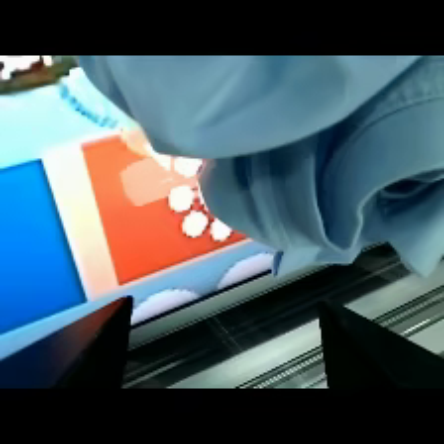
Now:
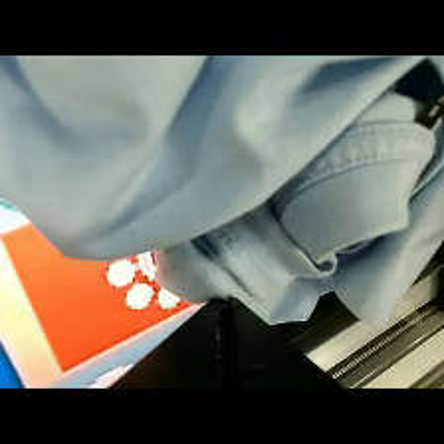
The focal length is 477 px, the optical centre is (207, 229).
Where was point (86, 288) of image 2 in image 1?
[148, 209]
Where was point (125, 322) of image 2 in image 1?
[179, 247]
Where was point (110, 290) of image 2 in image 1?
[169, 214]
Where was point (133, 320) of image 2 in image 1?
[187, 246]
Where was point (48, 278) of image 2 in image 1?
[117, 194]
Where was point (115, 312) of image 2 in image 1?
[172, 236]
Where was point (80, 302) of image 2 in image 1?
[142, 221]
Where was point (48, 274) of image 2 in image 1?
[117, 190]
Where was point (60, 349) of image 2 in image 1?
[119, 263]
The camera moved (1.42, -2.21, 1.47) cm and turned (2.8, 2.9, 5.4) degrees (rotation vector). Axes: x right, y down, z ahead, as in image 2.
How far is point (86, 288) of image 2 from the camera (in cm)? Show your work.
In image 1: (148, 209)
Lens distortion: small
Without the rotation = (148, 209) rotated by (-2.8, -2.9, -5.4) degrees = (123, 239)
Shift in y = 239 - 288 = -49 px
Pixels from centre = 239 - 229 = 10 px
Depth = (focal length × move down - pixels from centre × move ahead) / shift = (477 × (-2.21) - 10 × 1.47) / (-49) = (-1054.17 - 14.7) / (-49) = -1068.87 / (-49) = 21.8 cm
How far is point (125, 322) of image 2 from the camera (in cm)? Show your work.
In image 1: (179, 247)
Lens distortion: small
Without the rotation = (179, 247) rotated by (-2.8, -2.9, -5.4) degrees = (158, 274)
Shift in y = 274 - 322 = -48 px
Pixels from centre = 274 - 229 = 45 px
Depth = (focal length × move down - pixels from centre × move ahead) / shift = (477 × (-2.21) - 45 × 1.47) / (-48) = (-1054.17 - 66.15) / (-48) = -1120.32 / (-48) = 23.3 cm
